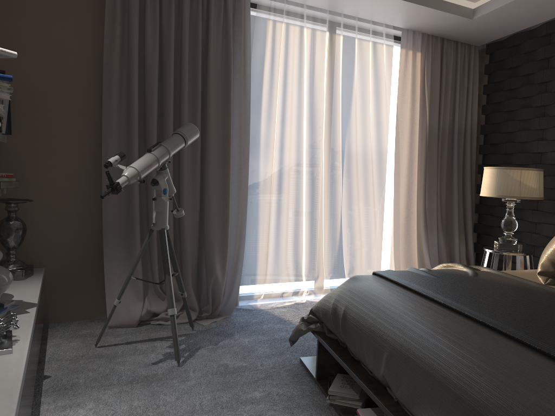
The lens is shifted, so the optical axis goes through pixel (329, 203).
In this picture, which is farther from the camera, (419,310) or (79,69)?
(79,69)

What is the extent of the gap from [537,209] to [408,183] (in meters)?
1.16

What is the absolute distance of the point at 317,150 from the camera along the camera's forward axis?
4.06 metres

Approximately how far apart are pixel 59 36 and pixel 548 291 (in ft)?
10.9

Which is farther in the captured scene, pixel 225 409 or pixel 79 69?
pixel 79 69

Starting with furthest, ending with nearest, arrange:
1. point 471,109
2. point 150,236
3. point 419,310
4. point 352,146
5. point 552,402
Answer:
point 471,109, point 352,146, point 150,236, point 419,310, point 552,402

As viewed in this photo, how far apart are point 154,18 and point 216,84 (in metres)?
0.60

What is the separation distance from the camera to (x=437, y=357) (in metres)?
1.63

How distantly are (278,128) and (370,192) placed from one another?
1.05 m

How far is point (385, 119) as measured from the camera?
4400 mm

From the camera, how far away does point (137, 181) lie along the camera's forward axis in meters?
2.65

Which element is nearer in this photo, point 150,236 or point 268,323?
point 150,236

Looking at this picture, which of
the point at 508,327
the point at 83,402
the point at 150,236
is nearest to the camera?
the point at 508,327

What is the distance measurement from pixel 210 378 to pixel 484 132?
352 cm

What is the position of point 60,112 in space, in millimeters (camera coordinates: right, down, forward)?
(-1814, -610, 3216)

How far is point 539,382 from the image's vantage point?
1.34m

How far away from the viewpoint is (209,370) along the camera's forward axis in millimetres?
2640

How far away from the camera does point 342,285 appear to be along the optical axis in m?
2.62

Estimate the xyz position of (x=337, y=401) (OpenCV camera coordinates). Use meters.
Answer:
(0.04, 0.95, 2.28)

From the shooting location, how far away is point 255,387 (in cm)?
246

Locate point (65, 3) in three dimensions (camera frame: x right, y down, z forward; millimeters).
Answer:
(-1761, -1334, 3181)

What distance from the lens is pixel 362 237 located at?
14.5 feet

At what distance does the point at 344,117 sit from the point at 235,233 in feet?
4.71
